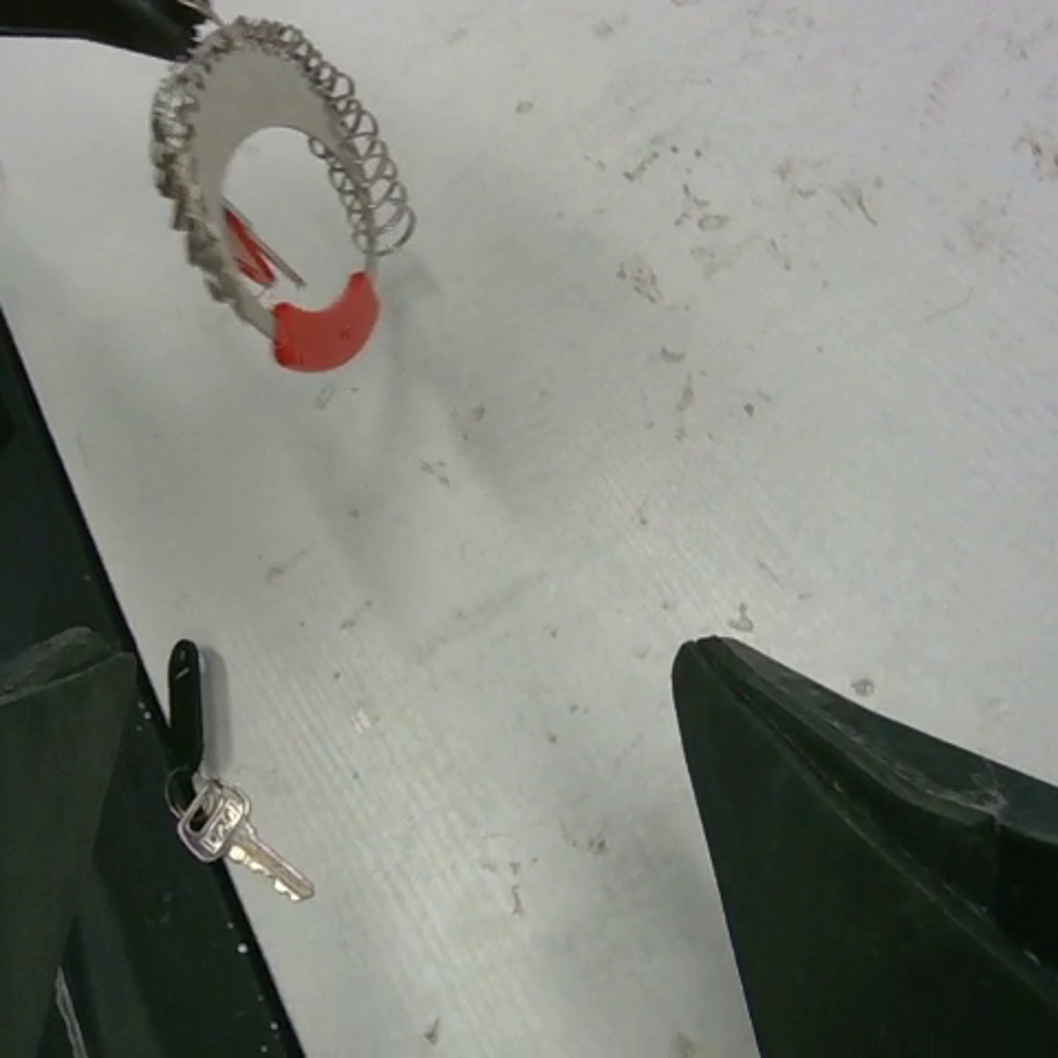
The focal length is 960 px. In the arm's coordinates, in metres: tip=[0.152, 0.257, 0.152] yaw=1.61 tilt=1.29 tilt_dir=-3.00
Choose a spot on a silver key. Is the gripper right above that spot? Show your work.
Silver key: at (219, 836)
Going straight down, the gripper lands at: (582, 778)
Offset right in the image ≈ -0.120 m
Offset up in the image ≈ -0.013 m
Image right, in the arm's axes = (cos(yaw), sin(yaw)) = (cos(1.61), sin(1.61)) = (-0.039, 0.999)
Image up, in the arm's axes = (-sin(yaw), cos(yaw)) = (-0.999, -0.039)
Move = offset right × image right + offset up × image up = -0.120 × (-0.039, 0.999) + (-0.013) × (-0.999, -0.039) = (0.018, -0.119) m
Goal = tip + move = (0.152, 0.257) + (0.018, -0.119) = (0.170, 0.138) m
Length of the move = √(0.018² + (-0.119)²) = 0.120 m
Lined up (within 0.02 m)? 0.120 ≥ 0.02, so no
